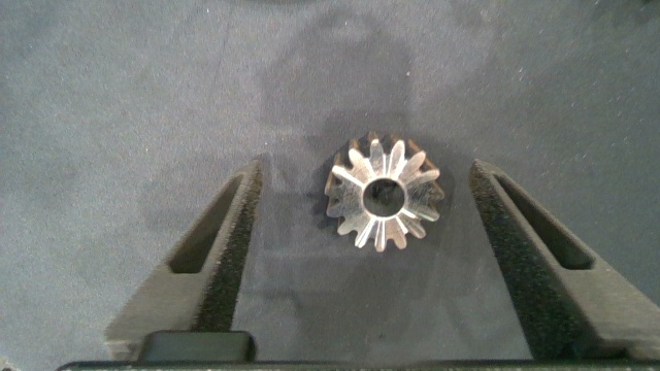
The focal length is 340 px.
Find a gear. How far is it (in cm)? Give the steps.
Pixel: (384, 192)
Endpoints: (326, 181), (433, 203)
Apparent size = √((433 − 326)² + (203 − 181)²) = 109 px
Actual size ≈ 4.1 cm
Depth = focal length × actual size ÷ apparent size = 340 × 4.1 ÷ 109 = 12.8 cm
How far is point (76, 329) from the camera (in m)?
0.175
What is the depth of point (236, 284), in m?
0.092
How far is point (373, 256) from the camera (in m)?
0.152
